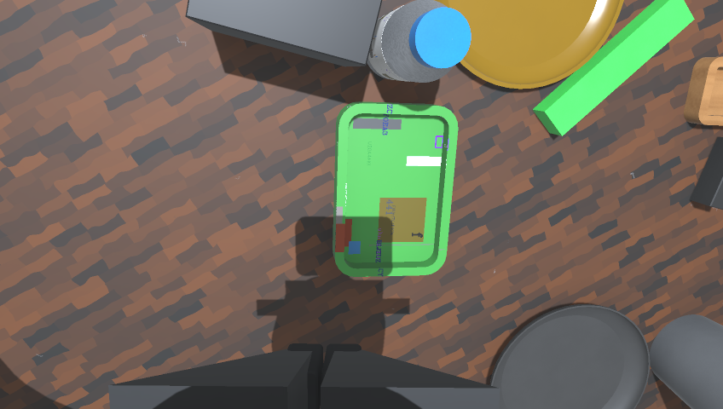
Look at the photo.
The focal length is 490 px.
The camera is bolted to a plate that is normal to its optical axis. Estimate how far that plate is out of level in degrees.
18 deg.

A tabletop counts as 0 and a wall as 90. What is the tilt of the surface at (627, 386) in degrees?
27 deg.

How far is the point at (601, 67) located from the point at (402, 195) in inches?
7 inches.

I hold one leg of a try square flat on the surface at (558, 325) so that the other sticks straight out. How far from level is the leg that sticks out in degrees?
90 deg.

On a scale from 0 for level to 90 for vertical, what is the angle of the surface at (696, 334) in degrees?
87 deg.

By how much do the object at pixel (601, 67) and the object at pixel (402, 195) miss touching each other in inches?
3 inches.

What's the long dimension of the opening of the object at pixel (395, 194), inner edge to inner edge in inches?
5 inches.

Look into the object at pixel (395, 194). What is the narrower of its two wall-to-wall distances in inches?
3 inches.

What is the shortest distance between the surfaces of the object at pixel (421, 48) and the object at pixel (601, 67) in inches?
4 inches.

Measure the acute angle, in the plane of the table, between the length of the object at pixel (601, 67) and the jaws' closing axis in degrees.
42 deg.

